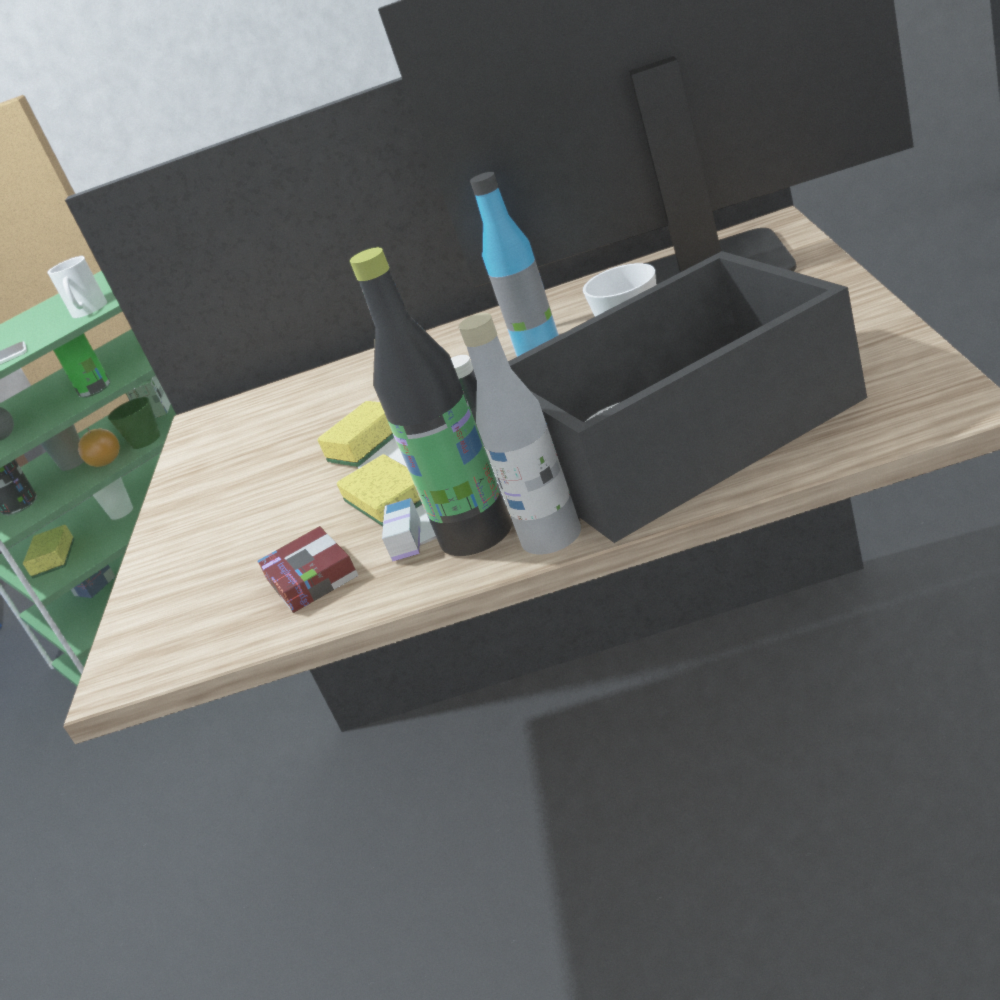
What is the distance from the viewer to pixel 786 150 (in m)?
1.44

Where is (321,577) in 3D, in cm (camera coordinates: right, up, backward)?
(-17.6, -7.6, -114.7)

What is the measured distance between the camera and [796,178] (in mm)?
1458

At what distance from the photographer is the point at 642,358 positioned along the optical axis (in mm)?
1237

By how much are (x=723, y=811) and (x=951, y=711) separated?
361 millimetres

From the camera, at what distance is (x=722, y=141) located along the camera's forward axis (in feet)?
4.70

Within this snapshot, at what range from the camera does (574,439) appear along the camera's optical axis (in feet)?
3.37

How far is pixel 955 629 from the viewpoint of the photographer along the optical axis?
1813 millimetres

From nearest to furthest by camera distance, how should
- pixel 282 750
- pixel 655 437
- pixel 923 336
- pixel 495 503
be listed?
pixel 655 437 → pixel 495 503 → pixel 923 336 → pixel 282 750

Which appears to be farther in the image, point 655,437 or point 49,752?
point 49,752

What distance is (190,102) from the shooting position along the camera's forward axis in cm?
429.6

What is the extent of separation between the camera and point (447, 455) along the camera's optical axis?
107.2 cm

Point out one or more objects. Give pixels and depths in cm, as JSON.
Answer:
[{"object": "box", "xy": [307, 568], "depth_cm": 115.7}]

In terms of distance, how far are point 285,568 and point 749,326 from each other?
0.55 meters

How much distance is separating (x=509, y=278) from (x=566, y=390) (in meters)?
0.27

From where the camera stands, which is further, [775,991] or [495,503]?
[775,991]

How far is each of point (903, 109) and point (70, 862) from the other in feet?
5.78

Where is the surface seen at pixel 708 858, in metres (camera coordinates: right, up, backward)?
(0.286, -0.492, -1.597)
